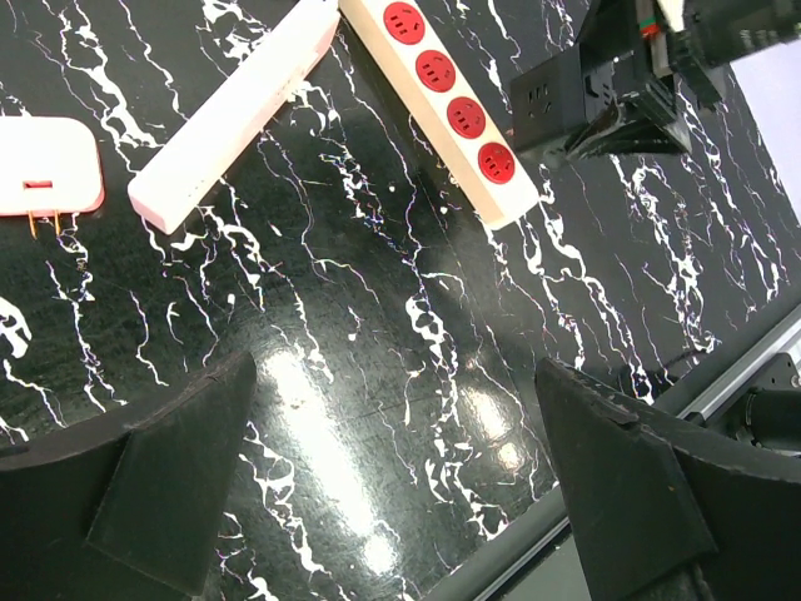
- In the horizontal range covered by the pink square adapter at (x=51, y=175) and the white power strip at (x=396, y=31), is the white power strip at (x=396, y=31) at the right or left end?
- right
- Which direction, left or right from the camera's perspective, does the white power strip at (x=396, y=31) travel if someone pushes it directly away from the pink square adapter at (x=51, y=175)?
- right
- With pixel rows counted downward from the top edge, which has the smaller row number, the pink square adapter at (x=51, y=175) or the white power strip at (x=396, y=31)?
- the white power strip
